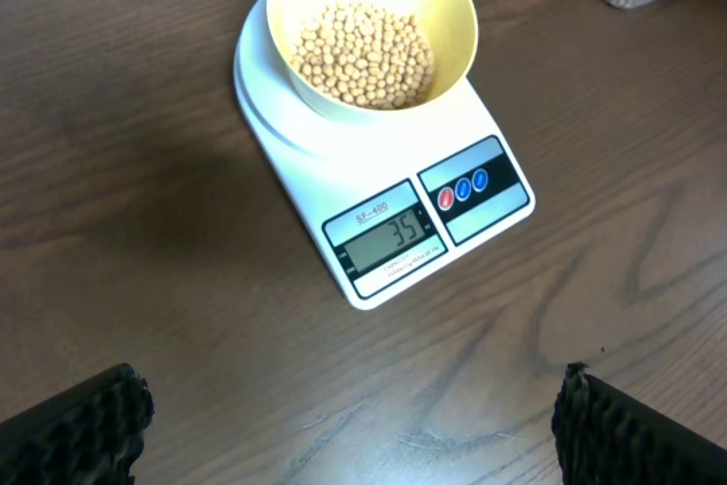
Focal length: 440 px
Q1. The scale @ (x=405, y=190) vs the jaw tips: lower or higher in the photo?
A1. higher

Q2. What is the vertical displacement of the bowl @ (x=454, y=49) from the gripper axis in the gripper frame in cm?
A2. 6.1 cm up

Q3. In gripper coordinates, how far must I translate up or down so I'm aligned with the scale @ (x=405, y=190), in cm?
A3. 2.3 cm down

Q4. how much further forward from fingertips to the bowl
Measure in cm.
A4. around 21.9 cm

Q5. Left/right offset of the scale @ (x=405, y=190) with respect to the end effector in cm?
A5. 3.2 cm right

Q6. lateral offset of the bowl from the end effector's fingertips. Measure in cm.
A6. 5.9 cm right

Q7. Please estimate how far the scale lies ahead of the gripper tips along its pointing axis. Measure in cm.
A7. around 20.2 cm

